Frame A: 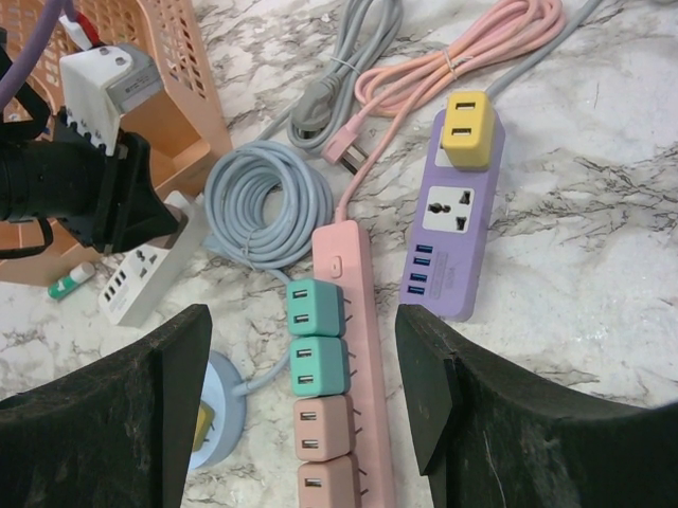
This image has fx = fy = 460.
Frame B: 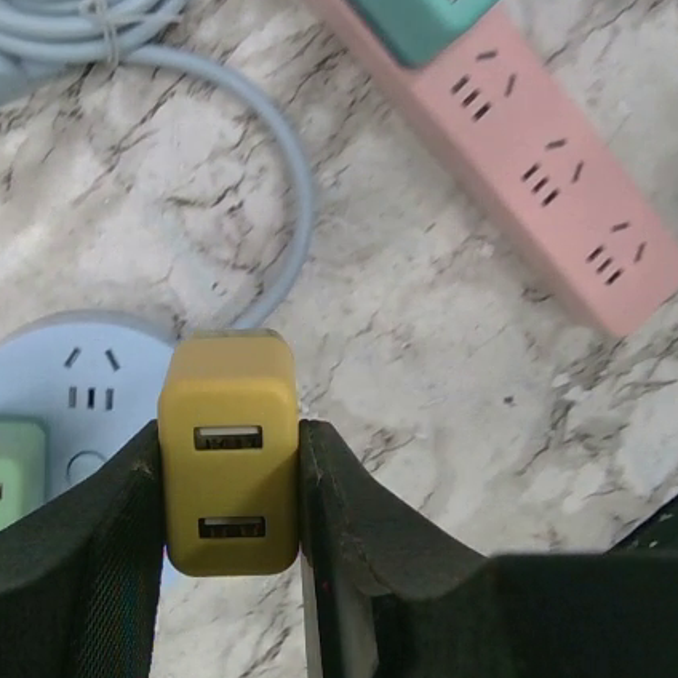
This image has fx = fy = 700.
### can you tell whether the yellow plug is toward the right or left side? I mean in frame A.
right

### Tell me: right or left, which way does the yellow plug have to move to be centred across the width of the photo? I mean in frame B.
right

